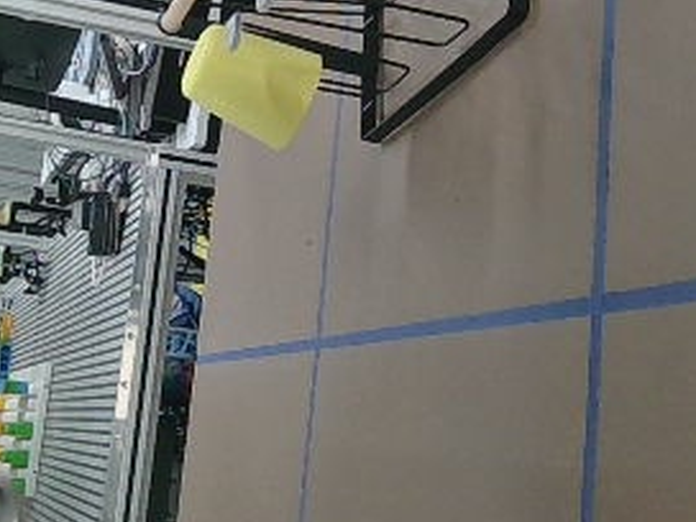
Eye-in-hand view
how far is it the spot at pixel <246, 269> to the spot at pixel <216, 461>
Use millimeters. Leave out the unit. 201
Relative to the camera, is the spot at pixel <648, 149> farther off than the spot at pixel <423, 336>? no
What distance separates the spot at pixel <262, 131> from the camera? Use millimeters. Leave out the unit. 853
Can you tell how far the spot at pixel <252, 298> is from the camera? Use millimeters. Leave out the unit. 1194
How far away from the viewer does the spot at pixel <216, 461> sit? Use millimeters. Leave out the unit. 1228
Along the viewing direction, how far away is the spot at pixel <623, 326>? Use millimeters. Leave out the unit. 601
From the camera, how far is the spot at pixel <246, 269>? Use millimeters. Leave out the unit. 1228
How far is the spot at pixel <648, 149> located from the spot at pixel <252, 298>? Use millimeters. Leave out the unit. 647
